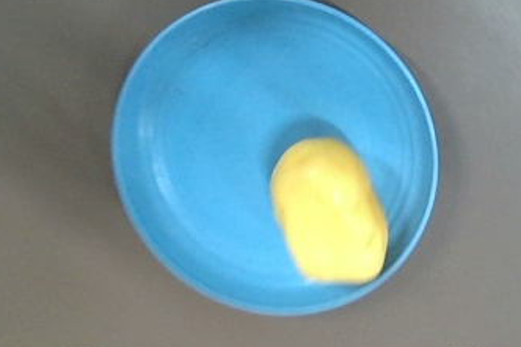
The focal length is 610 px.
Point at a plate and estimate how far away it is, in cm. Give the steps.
Location: (255, 74)
Edge pixels: (113, 154), (437, 154)
Size in pixels = 437 - 113 = 324 px
Physical size ≈ 20.0 cm
Depth = focal length · physical size / size in pixels = 610 · 20.0 / 324 = 37.7 cm
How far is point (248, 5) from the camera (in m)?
0.352
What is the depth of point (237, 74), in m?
0.372
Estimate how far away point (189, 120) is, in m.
0.382
